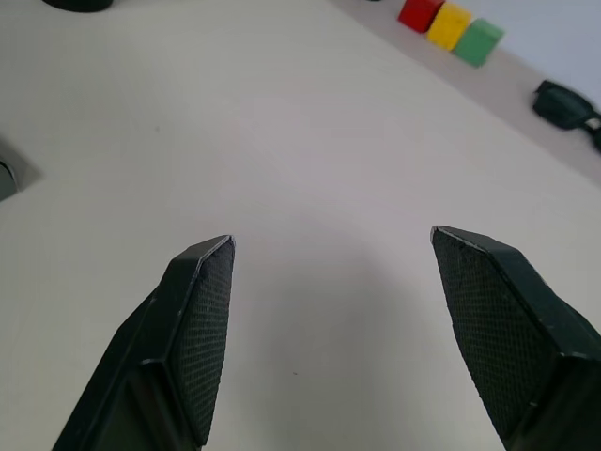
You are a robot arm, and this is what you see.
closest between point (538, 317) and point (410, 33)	point (538, 317)
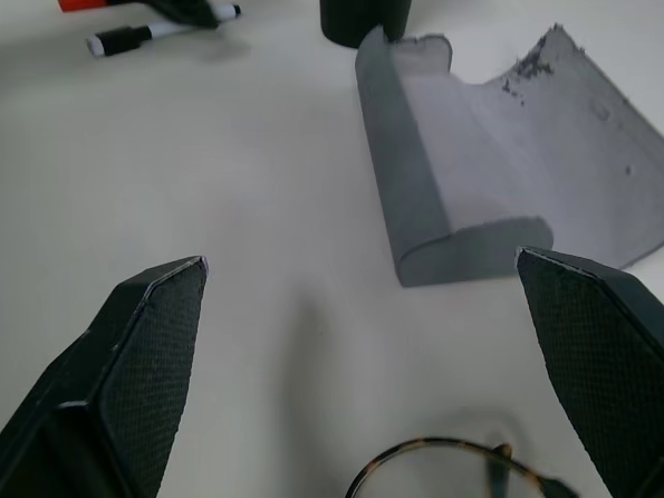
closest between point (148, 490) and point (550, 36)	point (148, 490)
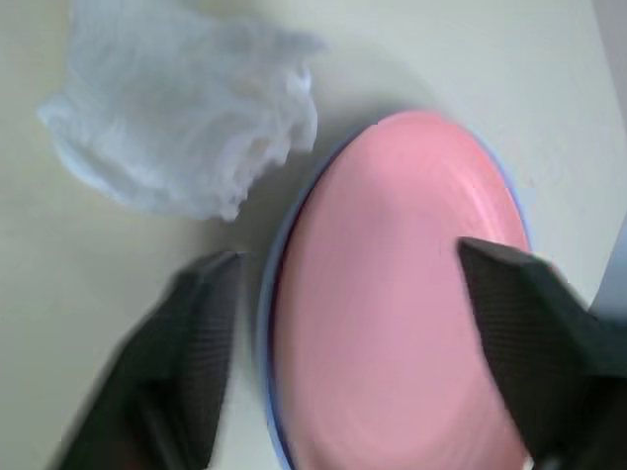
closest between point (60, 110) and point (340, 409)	point (60, 110)
